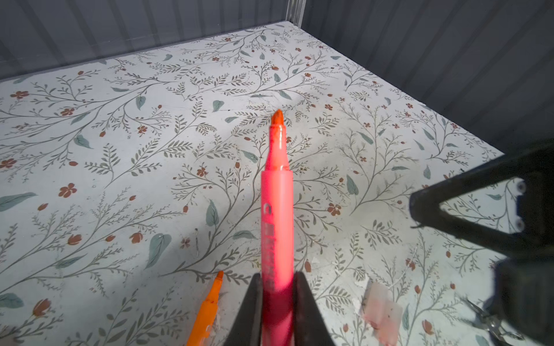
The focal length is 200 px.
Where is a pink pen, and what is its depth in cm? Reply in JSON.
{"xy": [278, 218], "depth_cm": 8.5}
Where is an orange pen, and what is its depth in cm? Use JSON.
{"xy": [210, 302], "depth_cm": 17.4}
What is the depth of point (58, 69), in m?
0.333
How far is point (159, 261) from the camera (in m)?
0.195
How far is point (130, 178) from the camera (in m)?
0.238
